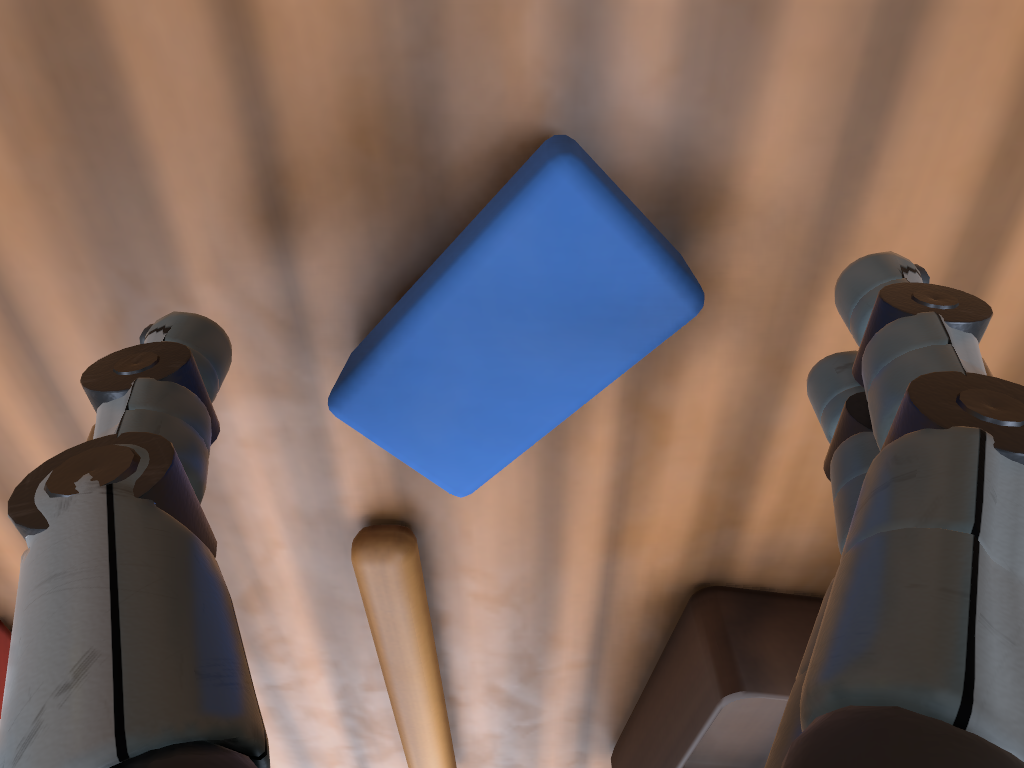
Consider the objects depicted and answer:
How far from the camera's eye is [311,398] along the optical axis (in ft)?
0.594

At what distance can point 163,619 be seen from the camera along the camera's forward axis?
0.059 metres

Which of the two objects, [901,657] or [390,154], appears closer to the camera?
[901,657]

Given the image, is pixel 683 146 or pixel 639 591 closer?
pixel 683 146

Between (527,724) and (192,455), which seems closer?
(192,455)

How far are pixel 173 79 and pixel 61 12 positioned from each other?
25 mm

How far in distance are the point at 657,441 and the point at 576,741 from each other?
203 mm

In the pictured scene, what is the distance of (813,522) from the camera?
0.674 ft

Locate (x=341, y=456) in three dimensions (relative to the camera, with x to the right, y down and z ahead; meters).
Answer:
(-0.059, 0.025, 0.194)

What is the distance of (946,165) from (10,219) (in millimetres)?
241

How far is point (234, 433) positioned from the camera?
0.623ft

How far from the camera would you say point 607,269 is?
123mm

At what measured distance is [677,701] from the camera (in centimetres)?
22.3

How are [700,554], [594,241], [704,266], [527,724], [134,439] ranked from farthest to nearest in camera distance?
[527,724]
[700,554]
[704,266]
[594,241]
[134,439]

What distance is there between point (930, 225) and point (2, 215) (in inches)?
9.63

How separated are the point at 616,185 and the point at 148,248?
0.127m

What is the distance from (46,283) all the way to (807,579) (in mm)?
278

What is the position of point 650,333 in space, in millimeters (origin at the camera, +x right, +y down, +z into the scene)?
(32, -12, 132)

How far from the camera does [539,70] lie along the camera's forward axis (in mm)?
129

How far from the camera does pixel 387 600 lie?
0.208 metres

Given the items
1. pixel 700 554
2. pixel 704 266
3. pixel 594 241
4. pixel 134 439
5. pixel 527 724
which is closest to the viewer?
pixel 134 439

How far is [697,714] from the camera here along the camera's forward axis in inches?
8.07

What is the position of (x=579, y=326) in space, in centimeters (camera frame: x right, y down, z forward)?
(1.6, -1.3, 13.1)
